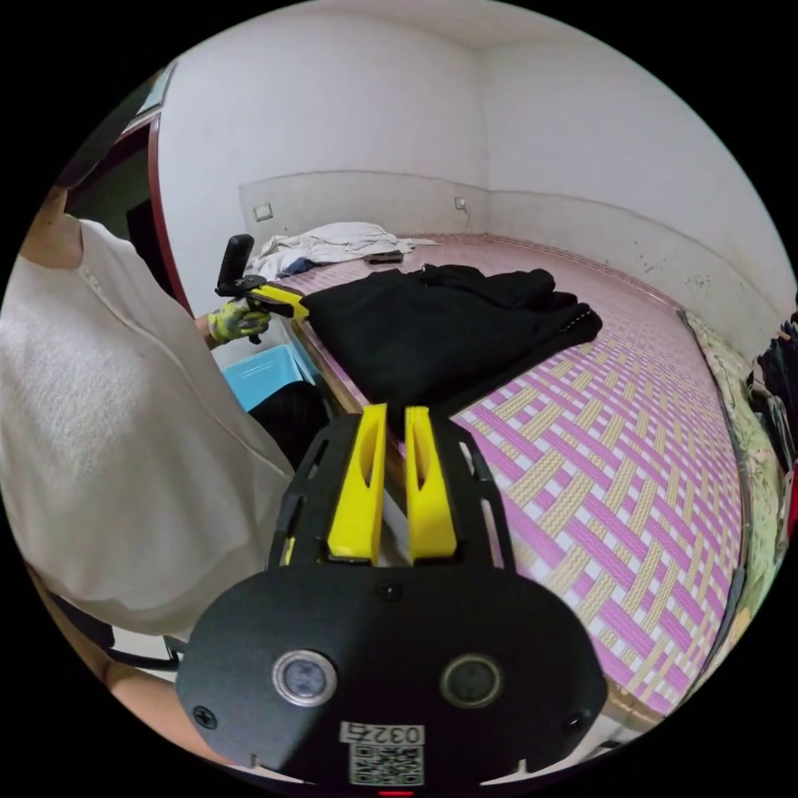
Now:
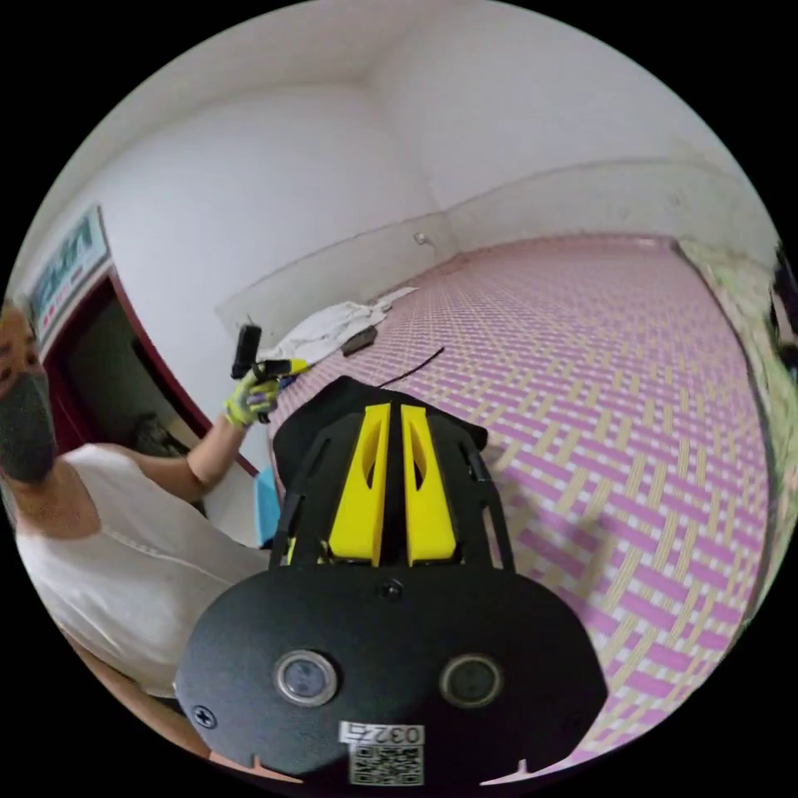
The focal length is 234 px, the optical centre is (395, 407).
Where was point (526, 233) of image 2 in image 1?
[555, 242]
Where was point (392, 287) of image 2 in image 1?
[416, 234]
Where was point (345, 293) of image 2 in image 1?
[370, 220]
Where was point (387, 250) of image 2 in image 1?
[425, 200]
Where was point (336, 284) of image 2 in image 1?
[366, 208]
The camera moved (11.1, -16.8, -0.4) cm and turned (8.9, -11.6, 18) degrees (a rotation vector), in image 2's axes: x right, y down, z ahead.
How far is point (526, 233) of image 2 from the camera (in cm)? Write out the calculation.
Same point in image 1: (555, 242)
Lens distortion: too large to triangulate
Estimated depth ≈ 124.0 cm
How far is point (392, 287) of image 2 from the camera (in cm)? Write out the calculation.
Same point in image 1: (416, 234)
Lens distortion: too large to triangulate
Estimated depth ≈ 158.3 cm
